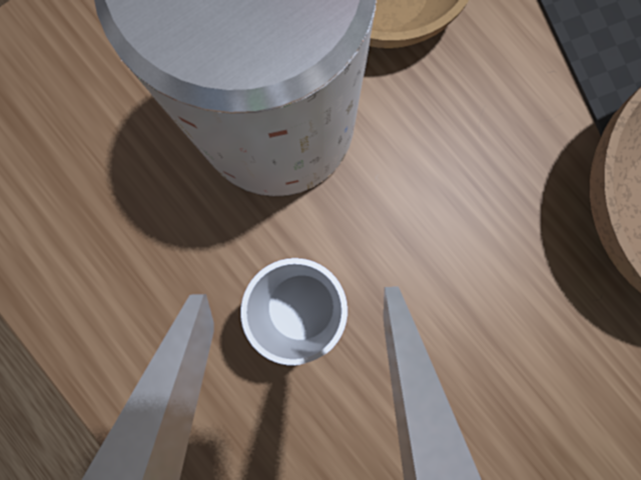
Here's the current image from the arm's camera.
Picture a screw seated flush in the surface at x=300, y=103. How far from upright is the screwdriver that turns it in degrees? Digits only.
89

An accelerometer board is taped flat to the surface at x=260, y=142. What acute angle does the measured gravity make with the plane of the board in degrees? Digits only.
0

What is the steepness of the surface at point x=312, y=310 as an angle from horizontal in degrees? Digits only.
0

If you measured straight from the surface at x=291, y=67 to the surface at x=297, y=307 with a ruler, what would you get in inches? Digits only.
4.8

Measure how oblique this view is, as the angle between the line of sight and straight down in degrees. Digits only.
7

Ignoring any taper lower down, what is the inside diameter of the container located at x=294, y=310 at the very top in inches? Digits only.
1.3

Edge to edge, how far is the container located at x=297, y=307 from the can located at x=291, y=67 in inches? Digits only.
1.3

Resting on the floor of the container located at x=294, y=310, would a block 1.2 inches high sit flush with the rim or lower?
yes

